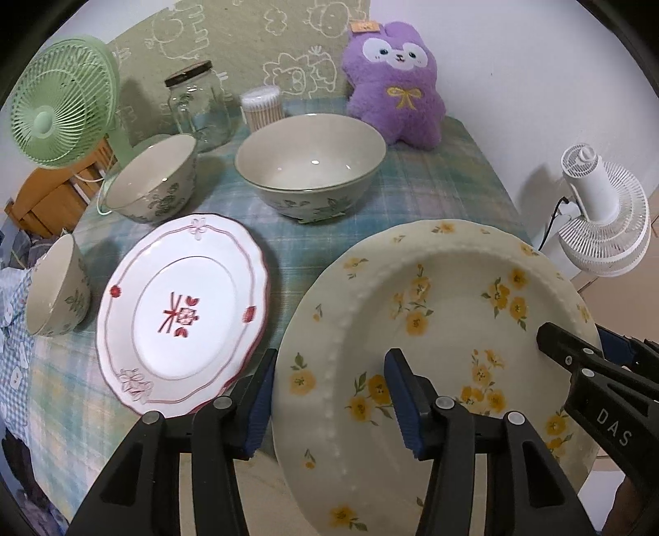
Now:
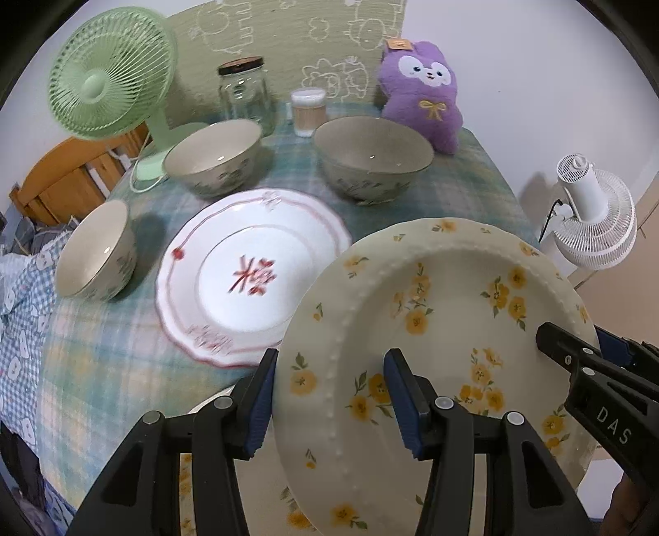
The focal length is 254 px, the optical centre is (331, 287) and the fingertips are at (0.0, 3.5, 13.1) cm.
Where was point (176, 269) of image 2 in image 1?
[113, 308]
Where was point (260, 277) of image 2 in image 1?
[185, 317]
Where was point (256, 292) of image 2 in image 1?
[180, 334]
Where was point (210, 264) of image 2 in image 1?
[145, 300]
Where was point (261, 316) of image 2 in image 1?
[184, 360]
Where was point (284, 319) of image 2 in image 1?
[206, 364]
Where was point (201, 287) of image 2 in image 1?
[137, 325]
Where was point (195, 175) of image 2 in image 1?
[129, 206]
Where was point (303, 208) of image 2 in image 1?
[228, 236]
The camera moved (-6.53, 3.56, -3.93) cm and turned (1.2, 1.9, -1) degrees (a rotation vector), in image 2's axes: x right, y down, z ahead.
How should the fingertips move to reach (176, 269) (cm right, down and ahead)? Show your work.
In image 1: (113, 308)
Lens distortion: too large to triangulate
Depth by eye: about 20.2 cm
Right of the camera: about -14.4 cm
Down from the camera: about -1.7 cm
Offset = (right, down, depth) - fingertips = (-14.4, -1.7, 20.2) - (0.0, 3.5, 13.1) = (-14.4, -5.2, 7.1) cm
Between the fingers? no
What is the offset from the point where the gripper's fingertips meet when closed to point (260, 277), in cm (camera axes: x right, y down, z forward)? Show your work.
In image 1: (185, 317)
Lens distortion: too large to triangulate
Depth by eye: about 22.0 cm
Right of the camera: about -6.4 cm
Down from the camera: about -0.9 cm
Offset = (right, down, depth) - fingertips = (-6.4, -0.9, 22.0) - (0.0, 3.5, 13.1) = (-6.4, -4.4, 8.9) cm
Between the fingers? no
